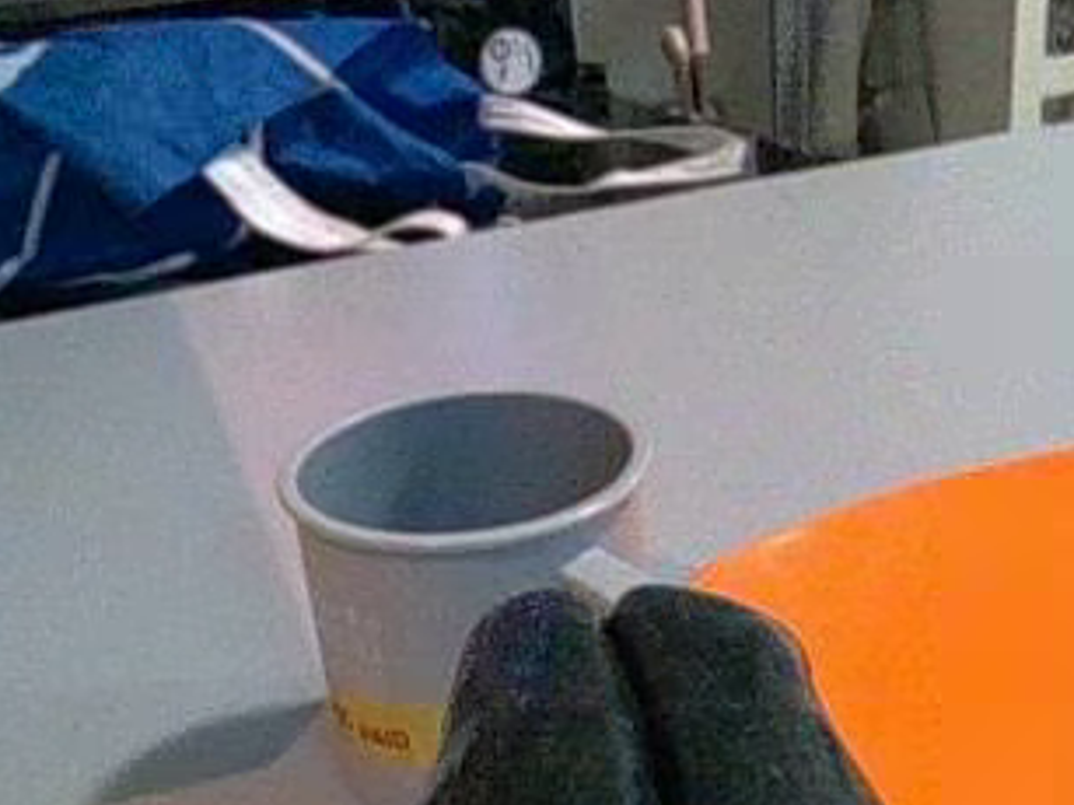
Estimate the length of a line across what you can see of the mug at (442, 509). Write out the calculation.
Real size ≈ 8.1 cm
Edges: (322, 658), (536, 394)
Size in the image = √((536 − 322)² + (658 − 394)²) = 340 px
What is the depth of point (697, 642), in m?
0.08
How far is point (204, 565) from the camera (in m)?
0.44
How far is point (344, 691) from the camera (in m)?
0.31
